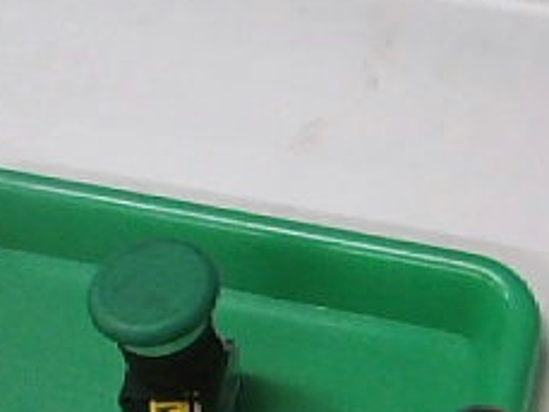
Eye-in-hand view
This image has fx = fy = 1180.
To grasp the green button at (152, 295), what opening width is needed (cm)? 3.7
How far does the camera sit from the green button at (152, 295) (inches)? 13.7
